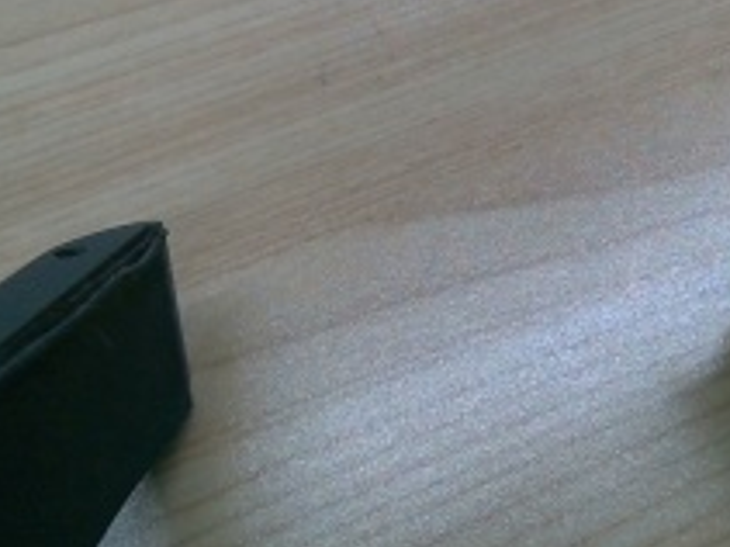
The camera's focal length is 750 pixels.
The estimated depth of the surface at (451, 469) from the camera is 9 centimeters.
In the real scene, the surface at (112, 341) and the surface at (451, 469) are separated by 4 centimeters, point to point.
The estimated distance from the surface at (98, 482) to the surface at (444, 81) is 7 centimeters.
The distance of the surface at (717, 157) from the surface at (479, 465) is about 6 centimeters.
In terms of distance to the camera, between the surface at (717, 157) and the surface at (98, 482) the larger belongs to the surface at (717, 157).
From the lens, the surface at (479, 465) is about 9 centimeters away.
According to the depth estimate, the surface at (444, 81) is 11 centimeters from the camera.
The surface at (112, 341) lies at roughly 8 centimeters from the camera.
